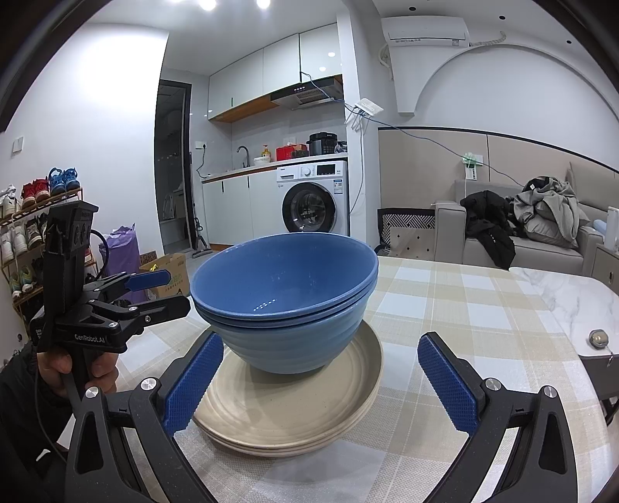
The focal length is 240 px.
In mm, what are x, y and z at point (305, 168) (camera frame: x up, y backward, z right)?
(872, -1975, -122)

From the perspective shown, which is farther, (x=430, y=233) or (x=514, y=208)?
(x=430, y=233)

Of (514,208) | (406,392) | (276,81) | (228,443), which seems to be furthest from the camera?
(276,81)

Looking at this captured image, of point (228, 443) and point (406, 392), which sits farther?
point (406, 392)

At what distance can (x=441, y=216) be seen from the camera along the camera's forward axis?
142.0 centimetres

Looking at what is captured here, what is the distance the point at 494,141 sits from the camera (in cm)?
162.5

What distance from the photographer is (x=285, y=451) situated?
0.449ft

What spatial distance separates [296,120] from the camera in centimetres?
253.8

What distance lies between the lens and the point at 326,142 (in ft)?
7.137

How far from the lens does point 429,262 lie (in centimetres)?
61.3

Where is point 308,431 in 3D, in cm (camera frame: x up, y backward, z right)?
(-14.4, -17.1, -1.0)

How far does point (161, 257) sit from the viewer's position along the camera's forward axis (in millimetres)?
1526

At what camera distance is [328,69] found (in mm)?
1759

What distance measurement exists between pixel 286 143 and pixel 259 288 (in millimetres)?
2929

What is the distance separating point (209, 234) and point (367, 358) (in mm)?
3201

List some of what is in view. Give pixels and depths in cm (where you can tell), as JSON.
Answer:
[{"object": "white marble tabletop", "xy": [561, 298]}, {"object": "washing machine", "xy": [313, 201], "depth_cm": 210.2}]

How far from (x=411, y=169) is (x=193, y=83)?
312.4cm

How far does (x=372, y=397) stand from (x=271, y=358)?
0.093m
